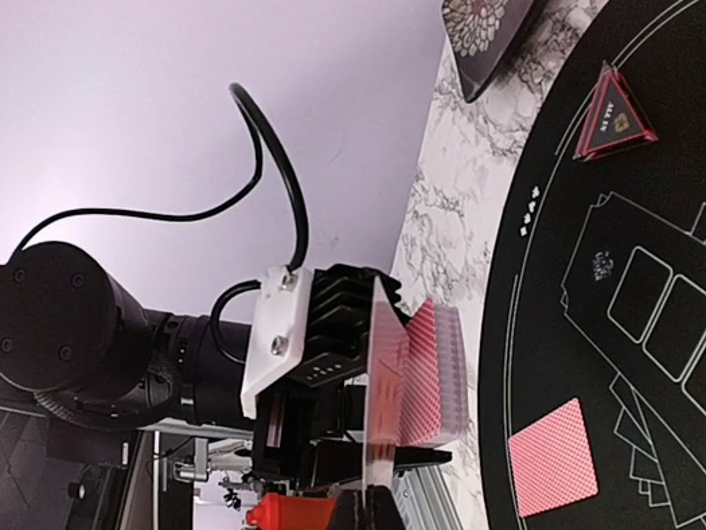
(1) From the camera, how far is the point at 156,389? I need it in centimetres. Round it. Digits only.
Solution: 21
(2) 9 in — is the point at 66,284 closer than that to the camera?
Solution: Yep.
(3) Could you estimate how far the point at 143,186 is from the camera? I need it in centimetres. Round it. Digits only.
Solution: 66
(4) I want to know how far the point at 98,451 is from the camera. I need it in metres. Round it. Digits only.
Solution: 0.89
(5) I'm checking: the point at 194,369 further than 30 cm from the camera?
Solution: Nope.
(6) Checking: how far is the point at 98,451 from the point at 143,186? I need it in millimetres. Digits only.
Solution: 643
